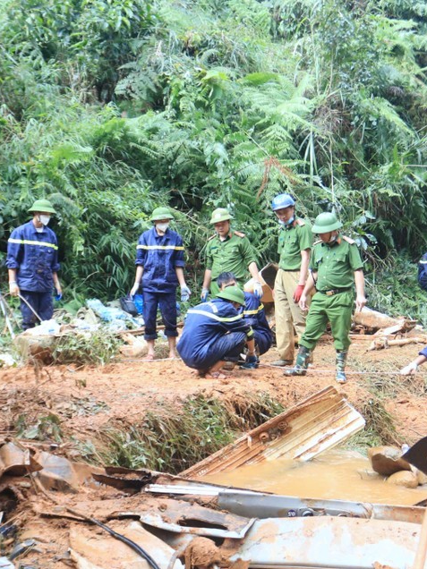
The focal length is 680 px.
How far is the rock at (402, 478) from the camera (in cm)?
638.3
